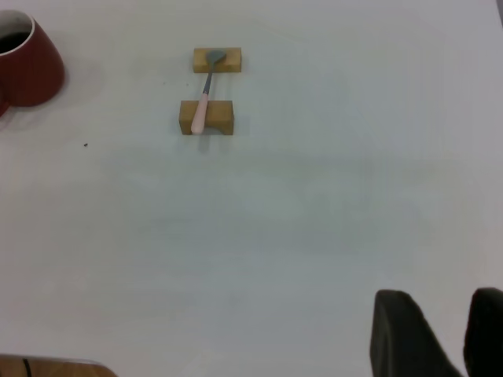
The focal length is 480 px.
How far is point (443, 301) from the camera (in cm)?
46.4
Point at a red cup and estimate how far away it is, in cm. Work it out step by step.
Location: (27, 59)
Opposite edges: (32, 17), (32, 106)
Span in pixels = 106 − 17 = 89 px
Actual span ≈ 10.7 cm
Distance from the camera = focal length × actual span / span in pixels = 480 × 10.7 / 89 = 57.7 cm
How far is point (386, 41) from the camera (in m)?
0.63
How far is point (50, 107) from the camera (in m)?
0.59
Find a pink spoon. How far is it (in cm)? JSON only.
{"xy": [201, 110], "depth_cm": 53.9}
